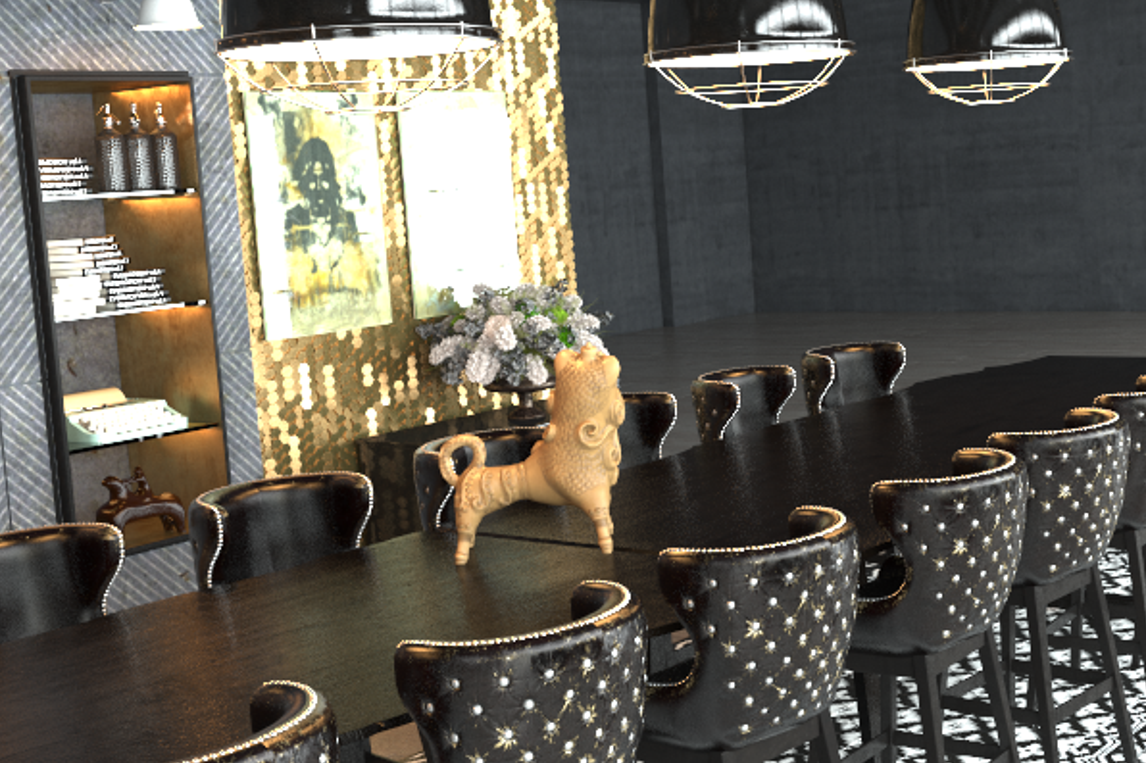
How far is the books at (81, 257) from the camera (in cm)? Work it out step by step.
Opposite edges: (47, 253), (125, 260)
Actual size ≈ 30.0 cm
Size in the image = √((125 − 47)² + (260 − 253)²) = 78 px
Focal length ≈ 1710 px
Depth = focal length × actual size / size in the image = 1710 × 30.0 / 78 = 657.7 cm
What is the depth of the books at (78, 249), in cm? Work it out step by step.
Opposite edges: (47, 249), (118, 245)
Actual size ≈ 27.2 cm
Size in the image = √((118 − 47)² + (249 − 245)²) = 71 px
Depth = focal length × actual size / size in the image = 1710 × 27.2 / 71 = 655.1 cm
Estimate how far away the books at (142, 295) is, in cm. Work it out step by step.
Opposite edges: (105, 295), (169, 296)
Actual size ≈ 25.3 cm
Size in the image = √((169 − 105)² + (296 − 295)²) = 64 px
Depth = focal length × actual size / size in the image = 1710 × 25.3 / 64 = 676.0 cm
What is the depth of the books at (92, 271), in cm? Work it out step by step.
Opposite edges: (50, 272), (126, 270)
Actual size ≈ 29.2 cm
Size in the image = √((126 − 50)² + (272 − 270)²) = 76 px
Depth = focal length × actual size / size in the image = 1710 × 29.2 / 76 = 657.0 cm
